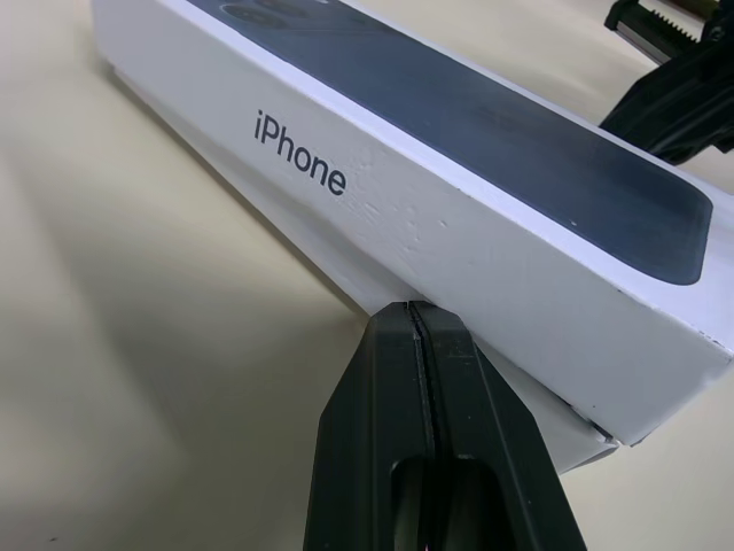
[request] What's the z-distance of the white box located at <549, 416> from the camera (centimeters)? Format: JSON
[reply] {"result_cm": 8.5}
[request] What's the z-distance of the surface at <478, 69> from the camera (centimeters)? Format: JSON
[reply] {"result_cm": 15.5}
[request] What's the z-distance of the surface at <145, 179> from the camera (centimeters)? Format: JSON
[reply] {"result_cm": 12.5}
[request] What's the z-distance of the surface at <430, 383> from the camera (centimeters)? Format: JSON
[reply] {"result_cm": 6.6}
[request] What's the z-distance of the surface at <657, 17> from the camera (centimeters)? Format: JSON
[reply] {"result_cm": 18.4}
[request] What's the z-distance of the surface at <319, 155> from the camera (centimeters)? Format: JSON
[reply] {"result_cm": 9.6}
